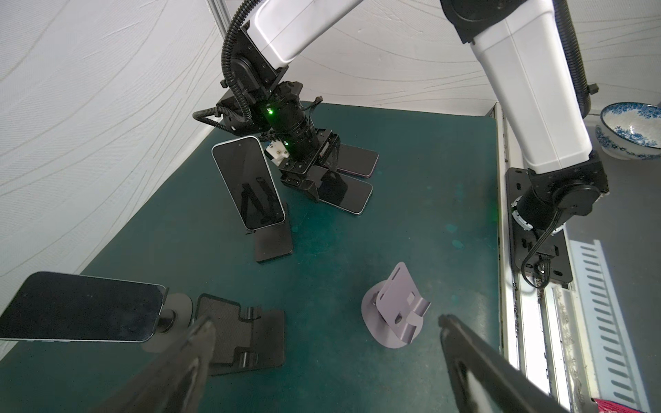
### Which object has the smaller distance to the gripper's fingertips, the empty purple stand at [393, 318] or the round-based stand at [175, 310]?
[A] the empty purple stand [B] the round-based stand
A

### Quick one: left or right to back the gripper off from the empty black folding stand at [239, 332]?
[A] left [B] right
B

